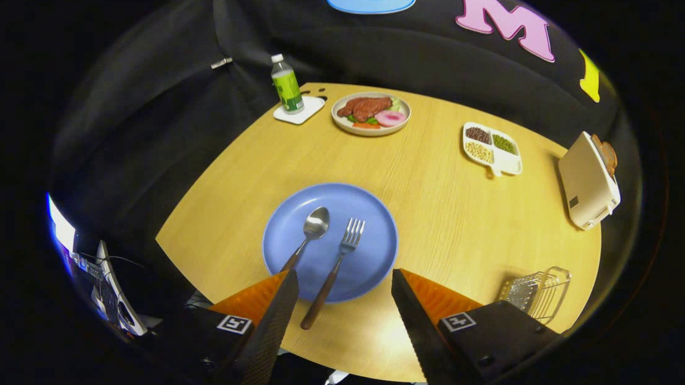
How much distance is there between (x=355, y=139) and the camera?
17.63 inches

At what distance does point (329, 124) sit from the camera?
0.50m

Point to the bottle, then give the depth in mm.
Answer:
[287, 86], 463 mm

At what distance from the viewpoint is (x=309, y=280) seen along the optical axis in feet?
0.87

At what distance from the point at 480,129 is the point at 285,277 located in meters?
0.55

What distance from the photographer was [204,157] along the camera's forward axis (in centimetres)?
75.3

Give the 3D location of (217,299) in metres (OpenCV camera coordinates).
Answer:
(-0.223, 0.217, 0.258)

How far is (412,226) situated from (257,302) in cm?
26.7

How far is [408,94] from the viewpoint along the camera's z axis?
1.883ft

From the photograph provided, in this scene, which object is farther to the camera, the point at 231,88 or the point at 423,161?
the point at 231,88

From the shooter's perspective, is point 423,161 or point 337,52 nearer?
point 423,161

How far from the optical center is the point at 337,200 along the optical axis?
0.34 metres

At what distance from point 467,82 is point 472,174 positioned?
38.7 centimetres

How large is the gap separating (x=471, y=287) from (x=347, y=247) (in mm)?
206

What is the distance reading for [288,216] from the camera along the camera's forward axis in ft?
1.08

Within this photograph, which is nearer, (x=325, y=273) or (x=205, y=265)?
(x=325, y=273)

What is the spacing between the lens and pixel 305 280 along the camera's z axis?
265 millimetres

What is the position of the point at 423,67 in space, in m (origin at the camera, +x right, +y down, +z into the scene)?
(0.251, -0.450, 0.480)
